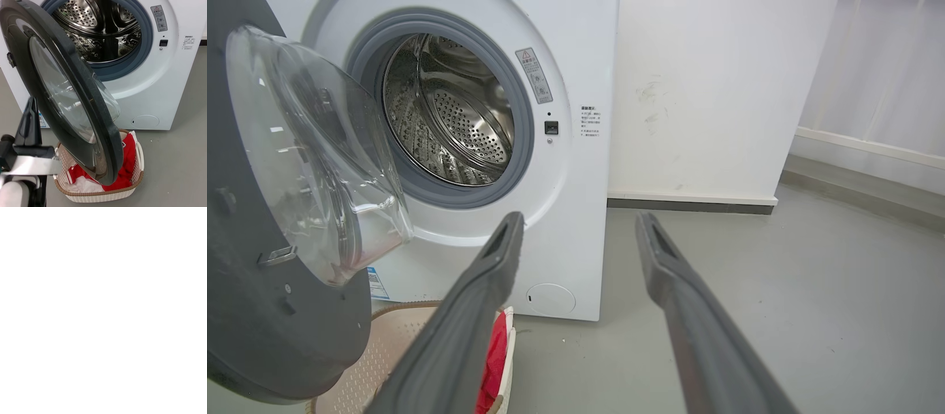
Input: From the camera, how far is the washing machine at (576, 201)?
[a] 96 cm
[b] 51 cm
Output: [b] 51 cm
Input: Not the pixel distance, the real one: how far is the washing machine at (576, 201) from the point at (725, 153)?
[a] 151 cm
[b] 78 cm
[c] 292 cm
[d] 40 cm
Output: [b] 78 cm
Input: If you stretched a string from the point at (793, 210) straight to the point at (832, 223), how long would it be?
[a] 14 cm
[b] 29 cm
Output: [a] 14 cm
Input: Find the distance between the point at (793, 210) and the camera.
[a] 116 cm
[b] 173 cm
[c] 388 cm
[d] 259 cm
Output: [a] 116 cm
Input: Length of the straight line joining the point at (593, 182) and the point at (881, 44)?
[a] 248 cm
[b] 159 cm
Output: [b] 159 cm
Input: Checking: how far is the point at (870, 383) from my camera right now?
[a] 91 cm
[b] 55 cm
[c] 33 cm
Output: [b] 55 cm
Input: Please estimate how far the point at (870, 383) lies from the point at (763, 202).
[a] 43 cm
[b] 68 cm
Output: [b] 68 cm
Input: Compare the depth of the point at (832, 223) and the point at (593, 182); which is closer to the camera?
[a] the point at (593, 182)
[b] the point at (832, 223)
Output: [a] the point at (593, 182)
